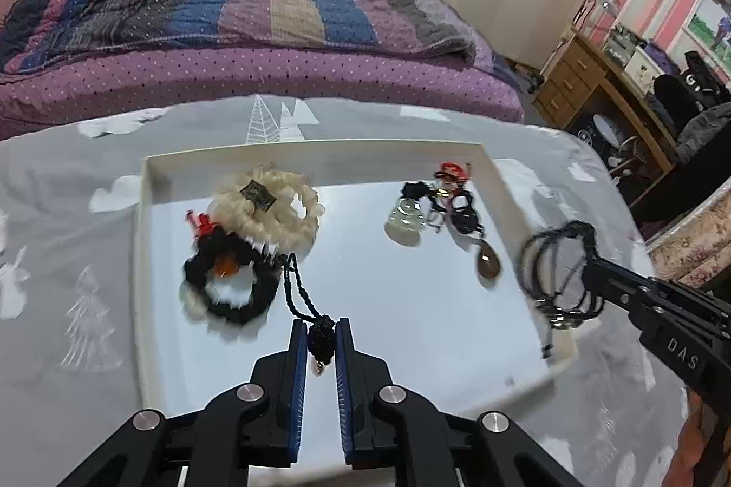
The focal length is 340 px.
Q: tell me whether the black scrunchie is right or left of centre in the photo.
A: Left.
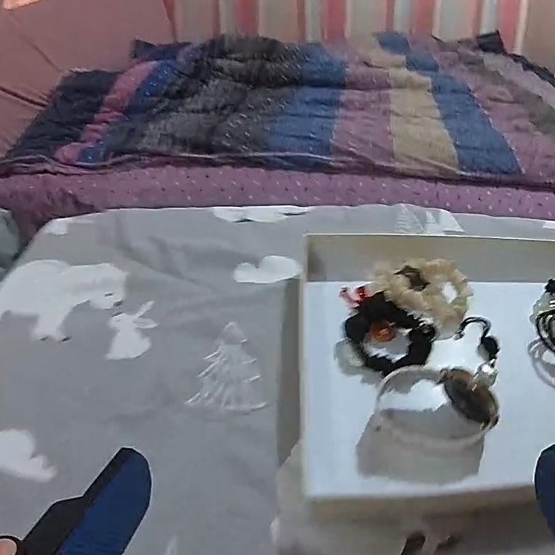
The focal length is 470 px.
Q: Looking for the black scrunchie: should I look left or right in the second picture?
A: Right.
